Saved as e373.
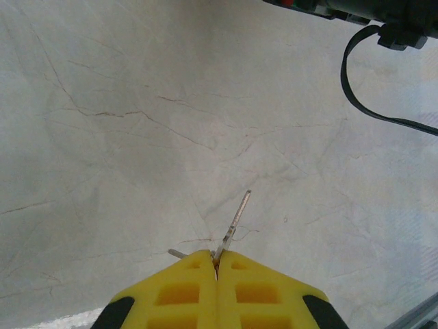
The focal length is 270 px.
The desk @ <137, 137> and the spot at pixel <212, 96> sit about 6.9 cm from each other.
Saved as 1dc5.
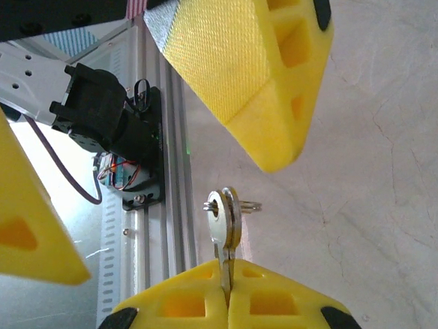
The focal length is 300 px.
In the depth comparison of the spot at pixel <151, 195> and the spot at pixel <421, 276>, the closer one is the spot at pixel <421, 276>.
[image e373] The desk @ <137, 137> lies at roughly 16.9 cm from the camera.
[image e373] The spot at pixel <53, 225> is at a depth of 14.0 cm.
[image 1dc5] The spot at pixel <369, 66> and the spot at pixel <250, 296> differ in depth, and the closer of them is the spot at pixel <250, 296>.
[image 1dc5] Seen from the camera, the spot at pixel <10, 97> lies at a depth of 29.7 cm.
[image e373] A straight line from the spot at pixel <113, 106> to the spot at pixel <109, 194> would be 5.3 cm long.
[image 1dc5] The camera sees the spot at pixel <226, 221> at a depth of 7.4 cm.
